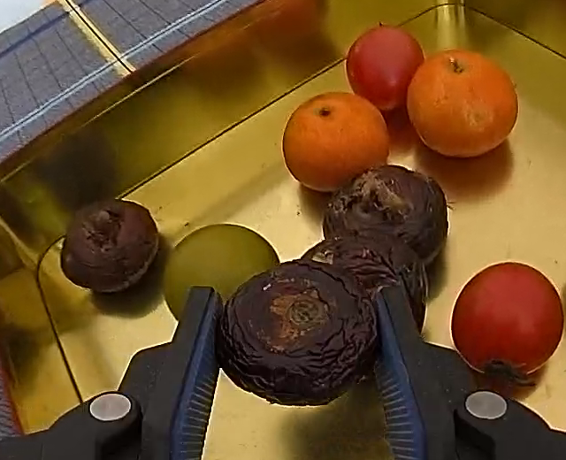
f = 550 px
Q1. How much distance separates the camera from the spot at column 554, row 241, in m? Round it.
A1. 0.16

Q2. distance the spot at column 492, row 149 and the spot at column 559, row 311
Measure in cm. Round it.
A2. 8

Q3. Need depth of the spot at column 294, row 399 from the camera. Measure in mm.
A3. 105

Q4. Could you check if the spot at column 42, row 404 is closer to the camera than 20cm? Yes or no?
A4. Yes.

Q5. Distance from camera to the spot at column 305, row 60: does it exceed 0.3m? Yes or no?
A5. No.

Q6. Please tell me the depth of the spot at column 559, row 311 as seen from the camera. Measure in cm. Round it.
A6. 13

